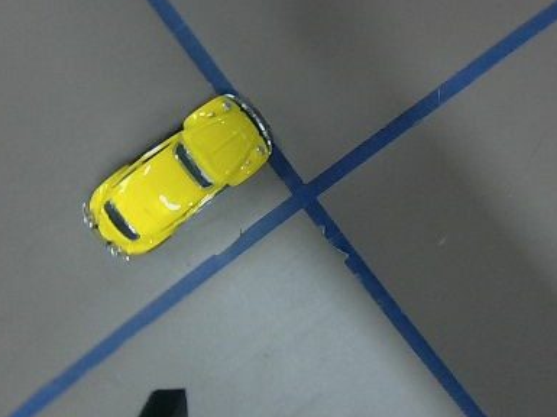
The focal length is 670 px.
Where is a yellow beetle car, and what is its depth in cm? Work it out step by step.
Position in the image: (223, 144)
Edges: (100, 237), (260, 115)
Size in the image = √((260 - 100)² + (237 - 115)²) = 201 px
Real size ≈ 10.6 cm
Depth = focal length × real size / size in the image = 670 × 10.6 / 201 = 35.3 cm
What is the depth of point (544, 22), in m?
0.353
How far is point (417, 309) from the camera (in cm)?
36.9
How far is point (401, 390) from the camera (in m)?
0.374
